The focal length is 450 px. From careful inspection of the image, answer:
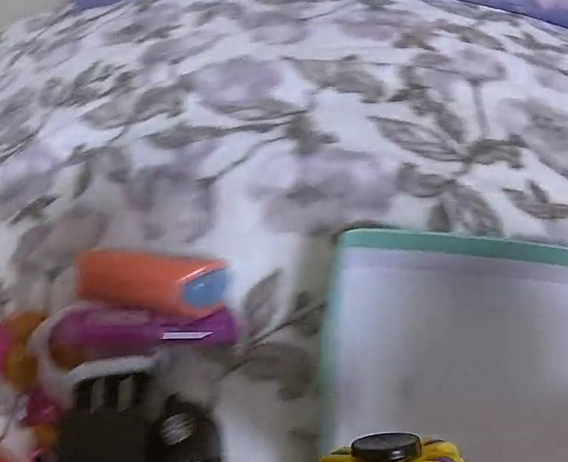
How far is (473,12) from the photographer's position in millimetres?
350

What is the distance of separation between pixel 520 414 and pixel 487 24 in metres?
0.322

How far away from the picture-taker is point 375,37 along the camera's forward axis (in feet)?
1.057

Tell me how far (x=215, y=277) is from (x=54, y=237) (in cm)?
12.4

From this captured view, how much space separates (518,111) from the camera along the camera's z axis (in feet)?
0.898

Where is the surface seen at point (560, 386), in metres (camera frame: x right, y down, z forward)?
(0.128, 0.068, 0.173)

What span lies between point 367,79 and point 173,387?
22.1 cm

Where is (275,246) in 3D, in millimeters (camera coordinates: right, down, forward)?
(-4, 8, 228)

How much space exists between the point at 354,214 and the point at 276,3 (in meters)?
0.237

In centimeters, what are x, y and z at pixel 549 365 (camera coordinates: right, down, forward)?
(12.4, 5.9, 17.9)

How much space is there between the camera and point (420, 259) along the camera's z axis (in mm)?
203

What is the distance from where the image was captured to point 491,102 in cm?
27.8

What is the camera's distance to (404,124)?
0.268m

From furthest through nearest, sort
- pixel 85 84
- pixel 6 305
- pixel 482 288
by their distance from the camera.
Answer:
pixel 85 84 → pixel 6 305 → pixel 482 288

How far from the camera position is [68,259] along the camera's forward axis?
0.240m

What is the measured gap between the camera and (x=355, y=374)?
18.6cm

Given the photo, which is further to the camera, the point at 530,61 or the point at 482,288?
the point at 530,61

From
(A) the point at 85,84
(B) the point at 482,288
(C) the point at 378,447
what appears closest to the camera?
(C) the point at 378,447

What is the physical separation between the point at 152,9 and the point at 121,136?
0.182 meters

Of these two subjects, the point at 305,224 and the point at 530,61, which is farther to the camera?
the point at 530,61

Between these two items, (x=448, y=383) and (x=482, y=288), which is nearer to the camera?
(x=448, y=383)

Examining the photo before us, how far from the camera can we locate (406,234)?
0.624 ft

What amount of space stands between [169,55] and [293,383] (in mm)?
268
